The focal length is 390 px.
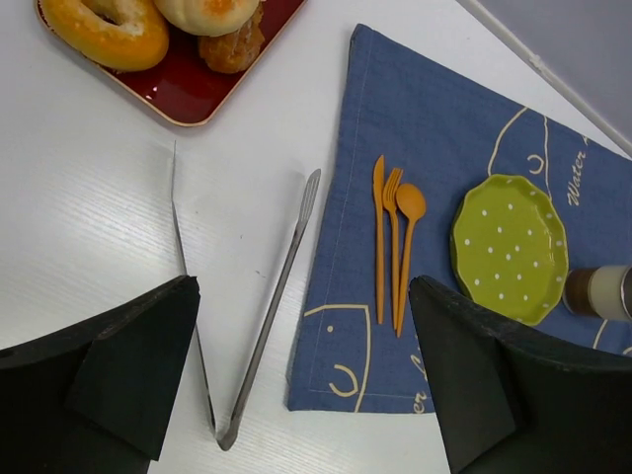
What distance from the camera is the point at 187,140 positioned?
0.37m

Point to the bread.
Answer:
(209, 12)

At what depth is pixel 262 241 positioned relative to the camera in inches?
15.04

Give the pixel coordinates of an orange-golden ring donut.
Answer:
(104, 32)

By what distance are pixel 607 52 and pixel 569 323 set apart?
382 mm

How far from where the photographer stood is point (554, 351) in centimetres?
7.5

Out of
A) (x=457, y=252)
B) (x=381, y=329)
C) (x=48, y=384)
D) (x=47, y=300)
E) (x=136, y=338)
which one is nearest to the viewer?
(x=48, y=384)

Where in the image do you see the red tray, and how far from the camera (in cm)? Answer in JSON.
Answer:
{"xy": [178, 94], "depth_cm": 36.3}

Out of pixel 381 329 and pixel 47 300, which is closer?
pixel 47 300

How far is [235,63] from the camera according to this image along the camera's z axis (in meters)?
0.36

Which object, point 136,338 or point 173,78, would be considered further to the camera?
point 173,78

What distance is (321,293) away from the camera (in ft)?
1.30

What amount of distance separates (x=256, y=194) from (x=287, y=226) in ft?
0.15

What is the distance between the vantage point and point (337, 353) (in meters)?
0.40

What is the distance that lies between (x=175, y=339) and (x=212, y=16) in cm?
28.5

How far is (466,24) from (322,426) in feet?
1.78

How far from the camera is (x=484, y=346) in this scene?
86 millimetres

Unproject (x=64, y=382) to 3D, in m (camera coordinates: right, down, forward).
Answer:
(-0.049, 0.027, 0.074)

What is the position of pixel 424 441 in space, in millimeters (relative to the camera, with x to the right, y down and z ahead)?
(117, 222, 427)

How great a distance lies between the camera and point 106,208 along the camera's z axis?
33.3cm
